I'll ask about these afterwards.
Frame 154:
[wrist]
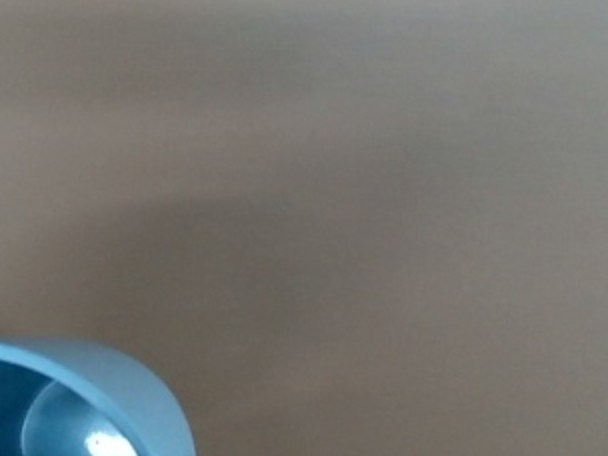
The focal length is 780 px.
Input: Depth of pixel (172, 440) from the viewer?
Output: 15.6 centimeters.
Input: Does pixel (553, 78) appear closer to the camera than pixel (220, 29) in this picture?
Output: Nope.
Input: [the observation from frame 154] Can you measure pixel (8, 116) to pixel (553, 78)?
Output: 23.3 centimeters.
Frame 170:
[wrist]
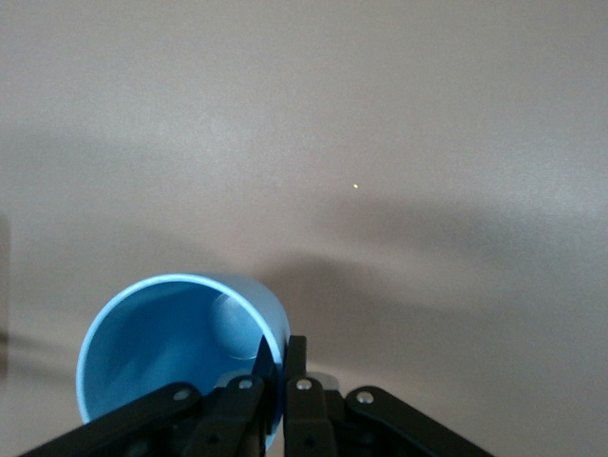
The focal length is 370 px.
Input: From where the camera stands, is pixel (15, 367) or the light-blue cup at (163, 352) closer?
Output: The light-blue cup at (163, 352).
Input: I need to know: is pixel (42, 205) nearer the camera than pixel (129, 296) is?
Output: Nope.
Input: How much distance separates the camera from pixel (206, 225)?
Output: 26.5 centimeters.
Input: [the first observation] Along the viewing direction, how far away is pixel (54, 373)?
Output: 13.2 centimeters.
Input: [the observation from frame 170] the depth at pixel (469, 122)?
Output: 24.2 centimeters.
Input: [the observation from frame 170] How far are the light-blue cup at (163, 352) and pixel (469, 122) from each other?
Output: 23.0 centimeters.
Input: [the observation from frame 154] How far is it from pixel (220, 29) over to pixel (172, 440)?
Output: 17.4 centimeters.
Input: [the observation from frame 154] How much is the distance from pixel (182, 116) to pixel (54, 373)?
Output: 16.8 centimeters.
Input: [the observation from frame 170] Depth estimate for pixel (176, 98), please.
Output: 25.4 centimeters.
